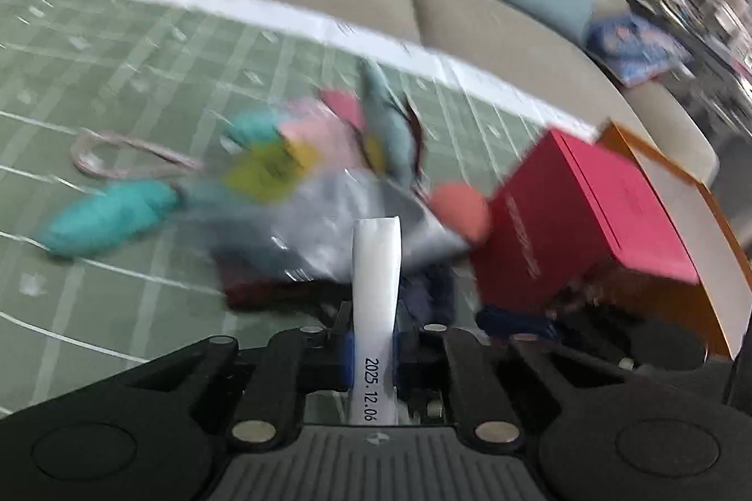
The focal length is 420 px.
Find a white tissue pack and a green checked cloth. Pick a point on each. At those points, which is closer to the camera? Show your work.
White tissue pack: at (376, 286), depth ≈ 11.8 cm
Green checked cloth: at (70, 75), depth ≈ 26.7 cm
Compare the depths: 11.8 < 26.7
Answer: white tissue pack
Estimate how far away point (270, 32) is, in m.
0.43
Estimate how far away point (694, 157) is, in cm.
92.2
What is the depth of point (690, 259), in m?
0.24
